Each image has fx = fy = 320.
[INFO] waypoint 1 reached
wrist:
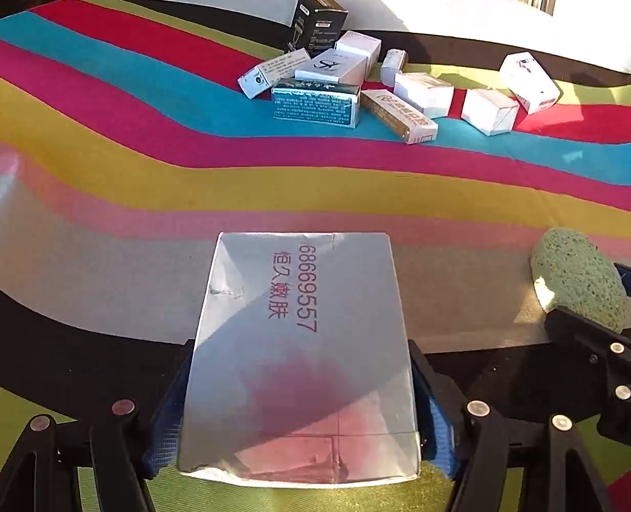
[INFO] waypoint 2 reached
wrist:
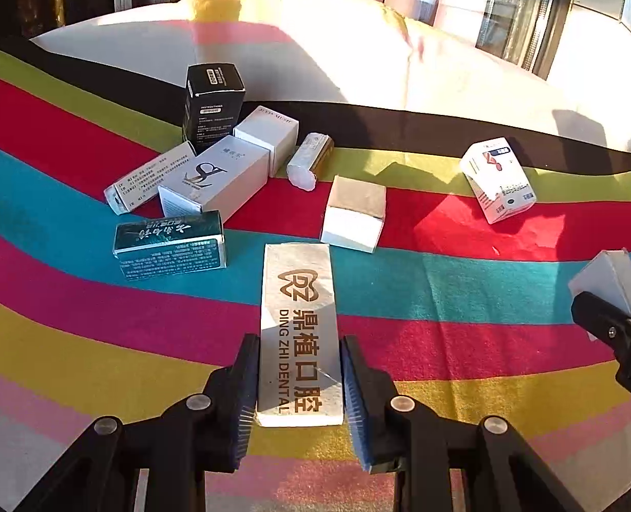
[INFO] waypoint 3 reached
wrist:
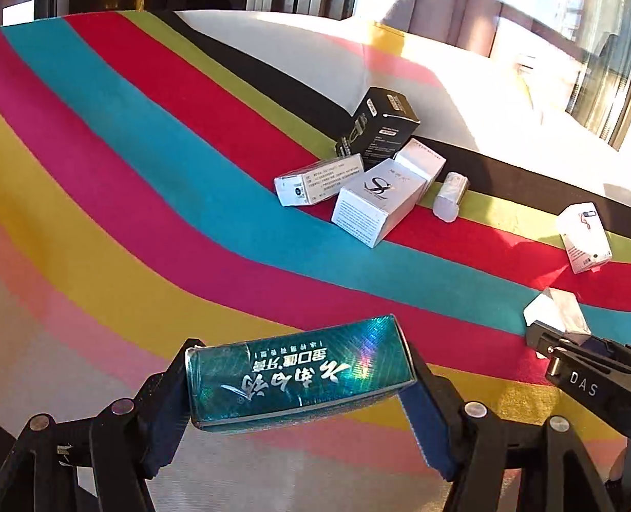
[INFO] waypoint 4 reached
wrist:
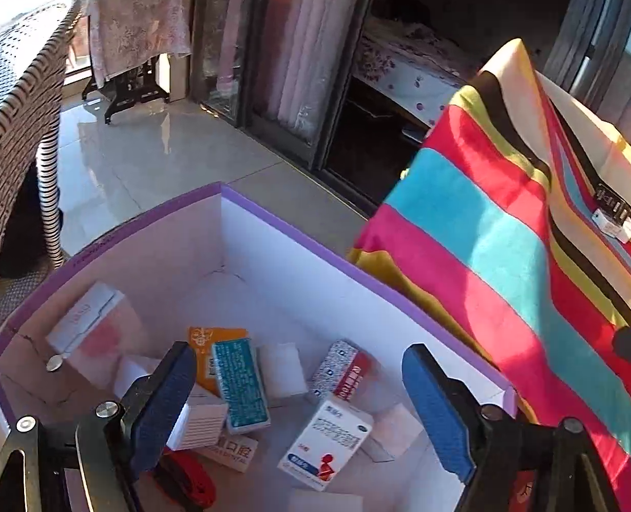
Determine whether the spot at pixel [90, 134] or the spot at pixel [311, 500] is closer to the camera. The spot at pixel [311, 500]
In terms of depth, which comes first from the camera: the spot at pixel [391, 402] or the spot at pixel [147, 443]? The spot at pixel [147, 443]
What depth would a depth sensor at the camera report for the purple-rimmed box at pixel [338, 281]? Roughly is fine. Roughly 24 cm
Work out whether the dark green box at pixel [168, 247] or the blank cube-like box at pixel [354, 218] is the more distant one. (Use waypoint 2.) The blank cube-like box
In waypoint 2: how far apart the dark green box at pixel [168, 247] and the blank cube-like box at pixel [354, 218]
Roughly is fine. Roughly 12 cm
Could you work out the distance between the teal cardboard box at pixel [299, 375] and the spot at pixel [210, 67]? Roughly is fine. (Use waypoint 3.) Roughly 28 cm
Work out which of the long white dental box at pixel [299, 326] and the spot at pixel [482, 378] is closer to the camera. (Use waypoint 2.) The long white dental box at pixel [299, 326]
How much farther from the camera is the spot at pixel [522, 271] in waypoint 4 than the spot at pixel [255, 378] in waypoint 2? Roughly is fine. 8 cm
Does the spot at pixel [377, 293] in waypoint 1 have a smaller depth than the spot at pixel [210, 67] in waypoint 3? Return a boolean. True
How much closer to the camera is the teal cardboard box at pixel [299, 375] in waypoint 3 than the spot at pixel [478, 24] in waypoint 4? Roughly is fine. 197 cm
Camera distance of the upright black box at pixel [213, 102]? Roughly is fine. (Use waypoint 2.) Roughly 20 cm
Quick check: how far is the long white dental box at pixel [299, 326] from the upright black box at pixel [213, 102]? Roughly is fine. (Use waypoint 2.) Roughly 17 cm
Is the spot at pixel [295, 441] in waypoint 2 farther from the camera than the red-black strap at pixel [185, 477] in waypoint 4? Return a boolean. False
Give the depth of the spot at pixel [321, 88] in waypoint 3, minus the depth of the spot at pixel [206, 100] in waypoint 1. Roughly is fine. 6 cm
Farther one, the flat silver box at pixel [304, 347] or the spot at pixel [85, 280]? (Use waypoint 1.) The spot at pixel [85, 280]
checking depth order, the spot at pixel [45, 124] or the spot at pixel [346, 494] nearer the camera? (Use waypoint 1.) The spot at pixel [346, 494]
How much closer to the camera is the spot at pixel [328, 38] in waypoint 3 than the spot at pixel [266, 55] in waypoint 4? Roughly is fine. 89 cm
